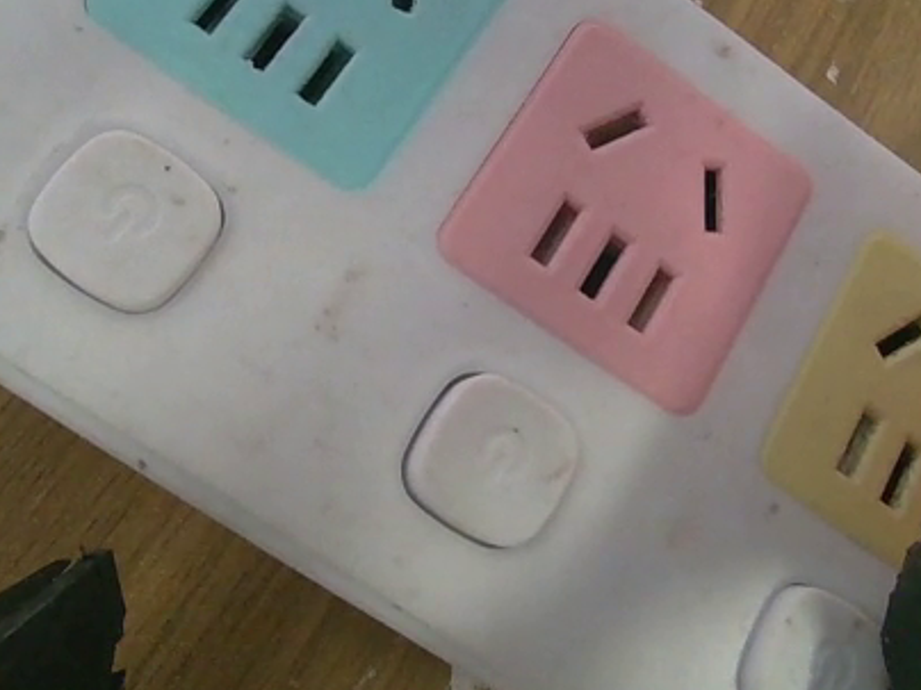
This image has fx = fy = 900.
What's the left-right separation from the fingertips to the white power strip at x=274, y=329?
left: 20mm
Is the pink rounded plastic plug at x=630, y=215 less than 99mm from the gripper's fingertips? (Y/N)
Y
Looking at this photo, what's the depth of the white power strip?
83mm
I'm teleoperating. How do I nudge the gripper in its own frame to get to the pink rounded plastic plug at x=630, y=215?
right: 14mm / up: 38mm / forward: 18mm
